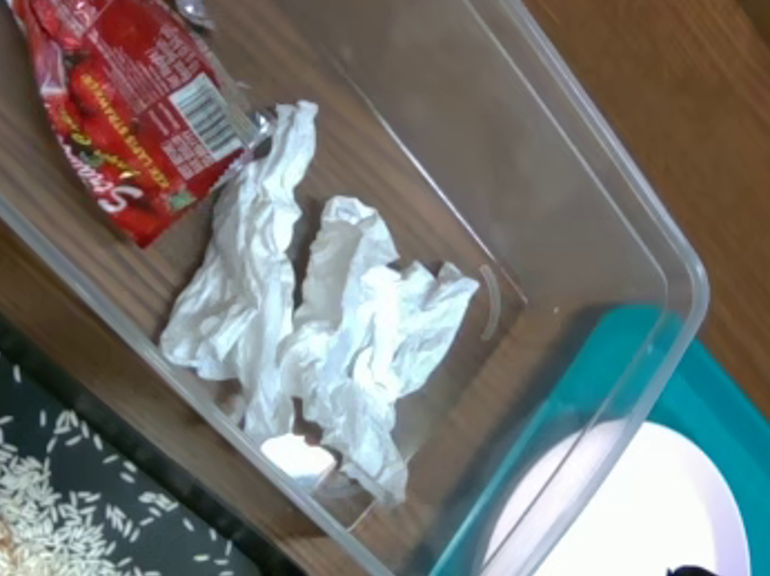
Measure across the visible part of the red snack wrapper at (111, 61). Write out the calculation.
Actual size: about 6.3 cm
Edges: (44, 107), (177, 18)
Apparent size = sqrt((177 - 44)^2 + (107 - 18)^2) = 160 px
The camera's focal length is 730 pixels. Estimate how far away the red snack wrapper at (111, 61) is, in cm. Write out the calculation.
Depth = focal length * actual size / apparent size = 730 * 6.3 / 160 = 28.7 cm
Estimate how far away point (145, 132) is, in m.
0.279
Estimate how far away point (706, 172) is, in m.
0.440
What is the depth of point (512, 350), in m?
0.378
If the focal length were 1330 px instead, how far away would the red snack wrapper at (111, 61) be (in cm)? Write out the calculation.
Depth = focal length * actual size / apparent size = 1330 * 6.3 / 160 = 52.4 cm
